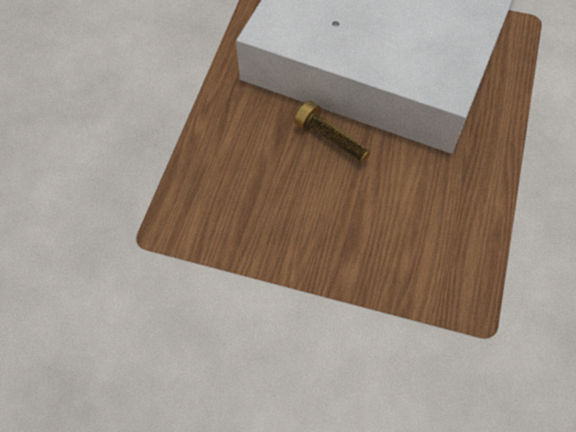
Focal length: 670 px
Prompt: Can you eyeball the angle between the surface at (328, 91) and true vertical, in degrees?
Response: 0

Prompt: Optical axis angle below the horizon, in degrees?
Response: 62

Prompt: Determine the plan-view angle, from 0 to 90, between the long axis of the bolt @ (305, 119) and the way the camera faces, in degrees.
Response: 47

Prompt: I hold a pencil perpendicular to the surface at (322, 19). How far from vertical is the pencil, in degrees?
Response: 0

